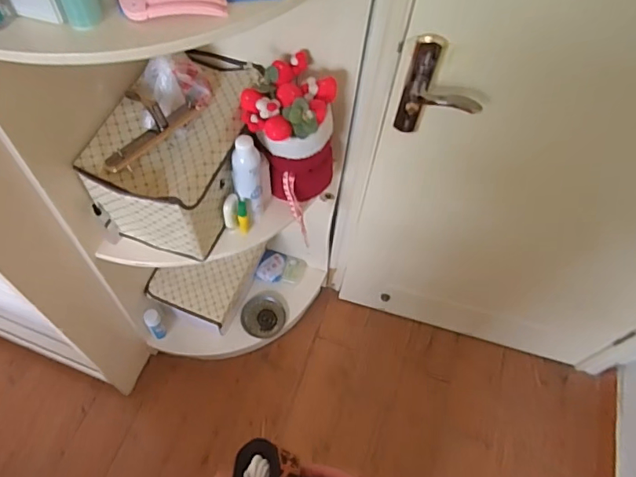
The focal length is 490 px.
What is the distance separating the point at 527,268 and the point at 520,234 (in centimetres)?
12.8

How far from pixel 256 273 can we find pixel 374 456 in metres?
0.684

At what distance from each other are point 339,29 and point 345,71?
0.287ft

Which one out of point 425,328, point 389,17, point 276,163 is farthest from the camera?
point 425,328

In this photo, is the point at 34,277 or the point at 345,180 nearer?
the point at 345,180

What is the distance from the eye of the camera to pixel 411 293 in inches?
66.98

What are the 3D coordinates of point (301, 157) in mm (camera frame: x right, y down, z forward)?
(-37, -164, 996)

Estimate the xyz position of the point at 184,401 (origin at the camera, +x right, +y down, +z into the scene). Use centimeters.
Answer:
(-44.9, 54.4, 157.1)

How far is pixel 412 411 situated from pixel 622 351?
64.7cm

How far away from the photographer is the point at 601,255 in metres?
1.407

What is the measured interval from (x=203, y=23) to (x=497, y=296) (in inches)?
51.78

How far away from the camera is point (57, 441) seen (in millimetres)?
1441

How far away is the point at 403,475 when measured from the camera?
5.015 ft

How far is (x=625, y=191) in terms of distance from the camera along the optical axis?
1245 mm

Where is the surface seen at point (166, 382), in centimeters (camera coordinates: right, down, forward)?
(-51.7, 48.6, 158.7)

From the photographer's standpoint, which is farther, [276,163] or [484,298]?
[484,298]

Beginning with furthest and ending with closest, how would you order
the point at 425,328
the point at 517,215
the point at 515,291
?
the point at 425,328, the point at 515,291, the point at 517,215

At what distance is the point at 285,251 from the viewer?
167.8cm

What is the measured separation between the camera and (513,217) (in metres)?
1.447

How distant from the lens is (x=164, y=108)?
947 millimetres

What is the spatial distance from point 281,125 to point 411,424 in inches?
44.57

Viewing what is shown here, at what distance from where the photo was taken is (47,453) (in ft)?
4.653

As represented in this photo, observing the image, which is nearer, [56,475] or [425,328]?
[56,475]
